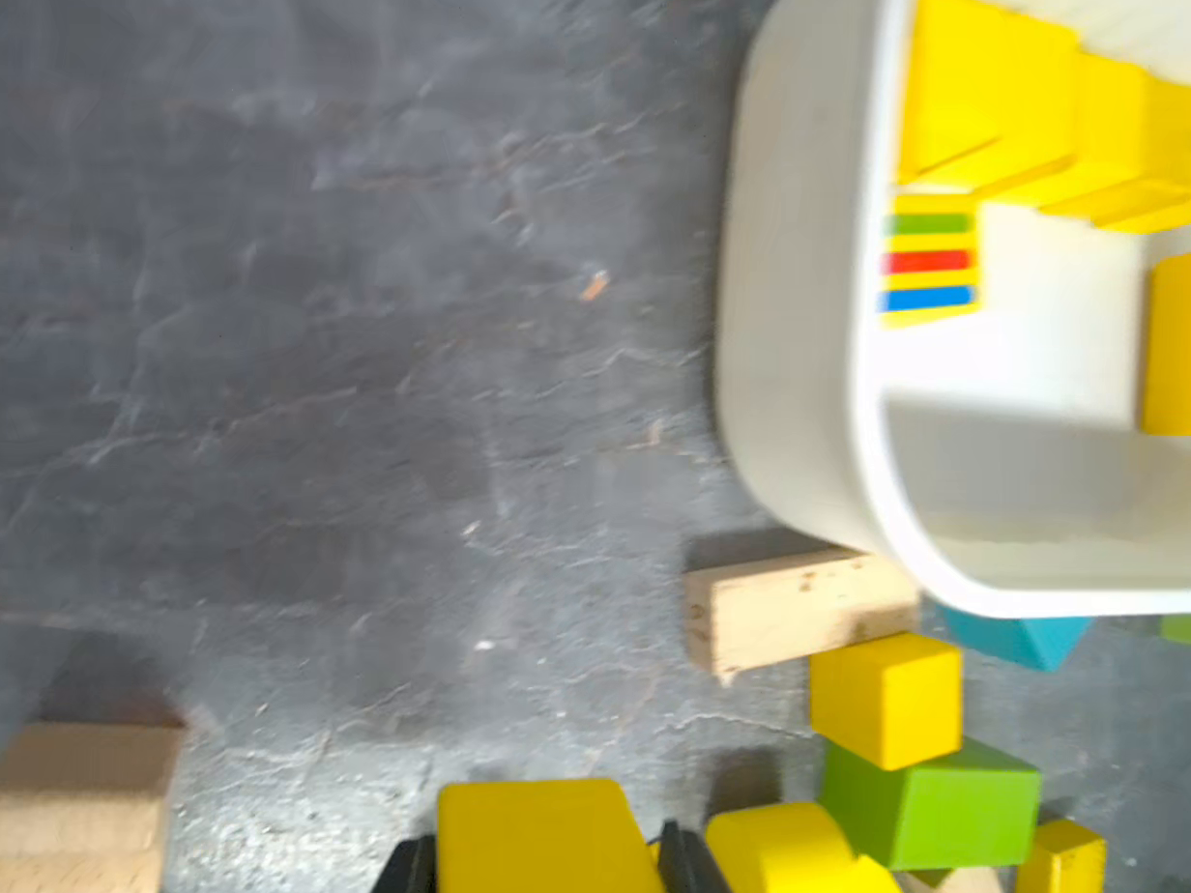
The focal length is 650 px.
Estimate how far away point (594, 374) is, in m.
0.17
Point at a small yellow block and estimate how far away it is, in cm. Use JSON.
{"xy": [885, 687], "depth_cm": 17.6}
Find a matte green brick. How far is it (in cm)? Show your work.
Pixel: (943, 812)
Edge pixels: (929, 759), (934, 868)
Size in the image = √((934 − 929)² + (868 − 759)²) = 109 px
Real size ≈ 3.2 cm
Distance = focal length × real size ÷ size in the image = 650 × 3.2 ÷ 109 = 19.1 cm
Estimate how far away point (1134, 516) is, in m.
0.24
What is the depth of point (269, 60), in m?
0.14
